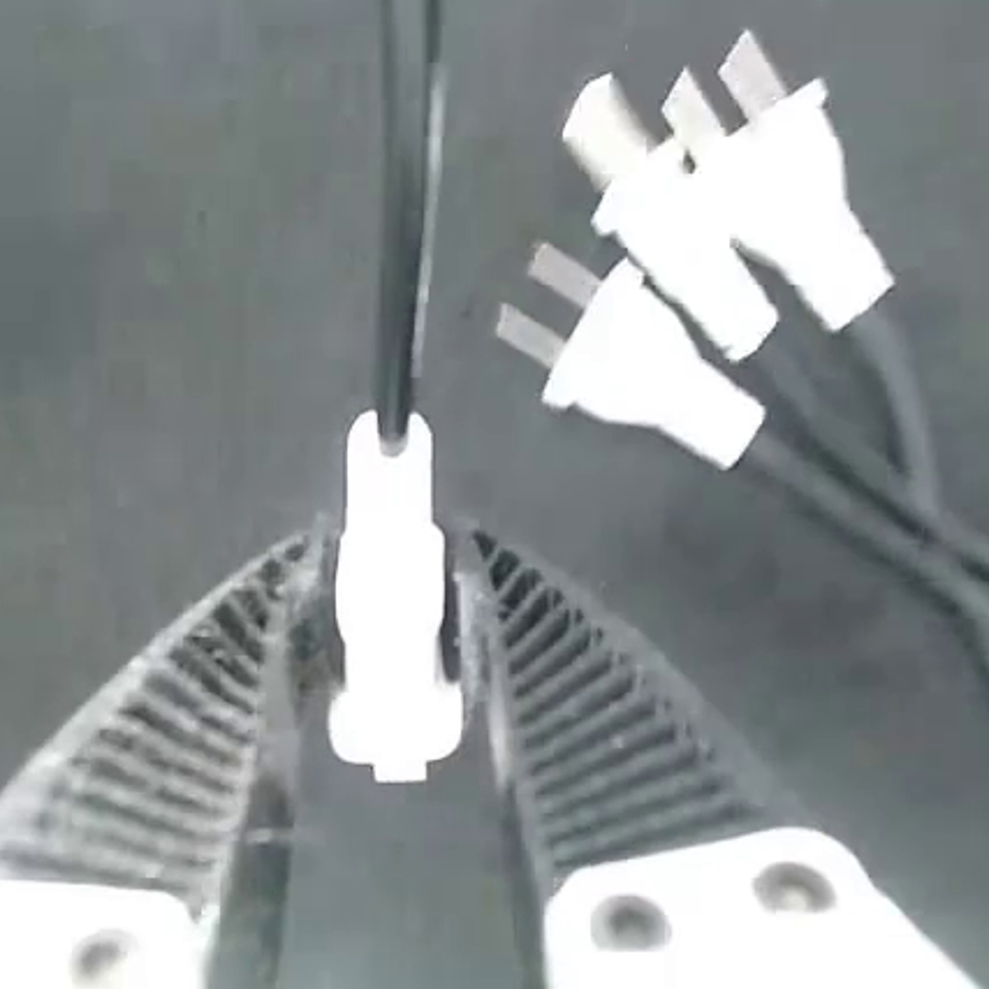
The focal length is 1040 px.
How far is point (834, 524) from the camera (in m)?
0.197
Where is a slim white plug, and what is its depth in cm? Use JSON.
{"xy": [394, 712], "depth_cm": 12.0}
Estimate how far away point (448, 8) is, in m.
0.182
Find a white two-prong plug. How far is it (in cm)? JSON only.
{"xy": [631, 369], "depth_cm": 19.1}
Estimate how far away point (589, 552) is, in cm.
19.5
